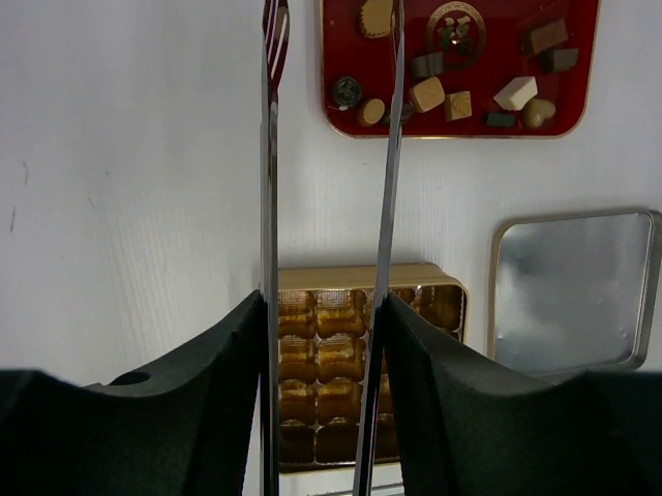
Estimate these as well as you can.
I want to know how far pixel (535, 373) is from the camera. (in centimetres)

44.5 centimetres

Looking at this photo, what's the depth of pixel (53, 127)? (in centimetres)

32.4 centimetres

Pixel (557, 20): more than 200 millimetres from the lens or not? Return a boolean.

True

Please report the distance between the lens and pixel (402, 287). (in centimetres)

35.6 centimetres

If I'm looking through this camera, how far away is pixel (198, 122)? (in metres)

0.338 metres

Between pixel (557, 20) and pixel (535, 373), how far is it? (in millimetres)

351 millimetres

